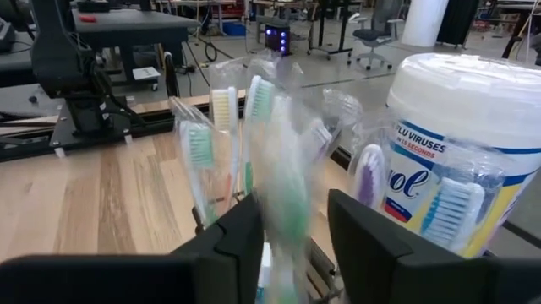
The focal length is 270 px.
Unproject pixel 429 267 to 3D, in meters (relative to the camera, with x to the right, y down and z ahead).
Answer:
(0.028, 0.020, 0.048)

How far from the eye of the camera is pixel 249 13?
5.498 meters

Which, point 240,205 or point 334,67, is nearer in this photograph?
point 240,205

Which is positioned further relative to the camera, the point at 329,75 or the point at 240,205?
the point at 329,75

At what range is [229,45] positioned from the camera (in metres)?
5.040

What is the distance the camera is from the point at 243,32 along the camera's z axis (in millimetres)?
5560

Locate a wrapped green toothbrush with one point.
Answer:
(283, 186)

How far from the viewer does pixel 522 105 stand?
0.147 meters

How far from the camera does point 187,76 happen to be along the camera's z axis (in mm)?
3612

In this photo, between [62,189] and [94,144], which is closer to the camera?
[62,189]

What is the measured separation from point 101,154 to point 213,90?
0.390 metres

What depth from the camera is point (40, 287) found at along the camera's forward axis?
0.119ft

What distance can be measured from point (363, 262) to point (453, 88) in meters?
0.137

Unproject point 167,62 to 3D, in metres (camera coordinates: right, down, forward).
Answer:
(-0.508, -0.446, 1.353)

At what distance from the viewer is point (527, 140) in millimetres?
155

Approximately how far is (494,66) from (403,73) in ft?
0.200

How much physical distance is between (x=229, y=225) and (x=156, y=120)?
562 millimetres

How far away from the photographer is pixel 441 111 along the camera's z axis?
0.165 m
